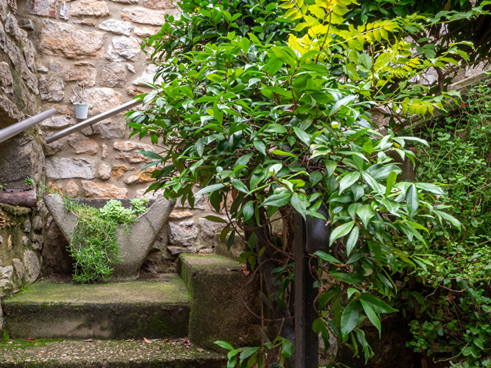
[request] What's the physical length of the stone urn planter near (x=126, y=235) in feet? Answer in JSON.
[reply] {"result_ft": 1.9}
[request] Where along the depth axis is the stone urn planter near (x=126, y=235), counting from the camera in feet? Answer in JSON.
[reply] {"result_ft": 7.4}
